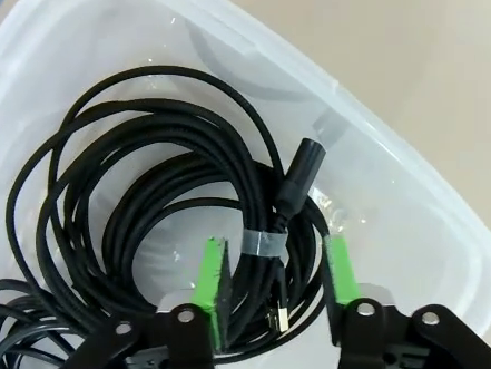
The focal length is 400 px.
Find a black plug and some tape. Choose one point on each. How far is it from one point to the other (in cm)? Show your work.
Black plug: pixel (301, 170), depth ≈ 18.2 cm
Tape: pixel (264, 243), depth ≈ 17.9 cm
Gap in the image plane ≈ 3.7 cm
Depth gap = 18.2 − 17.9 = 0.3 cm
Distance = √(gap in the image plane² + depth gap²) = √(3.7² + 0.3²) = 3.7 cm
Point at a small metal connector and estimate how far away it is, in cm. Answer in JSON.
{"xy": [281, 313], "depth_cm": 20.5}
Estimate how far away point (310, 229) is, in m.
0.207
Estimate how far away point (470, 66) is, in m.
0.246
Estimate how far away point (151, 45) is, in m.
0.204
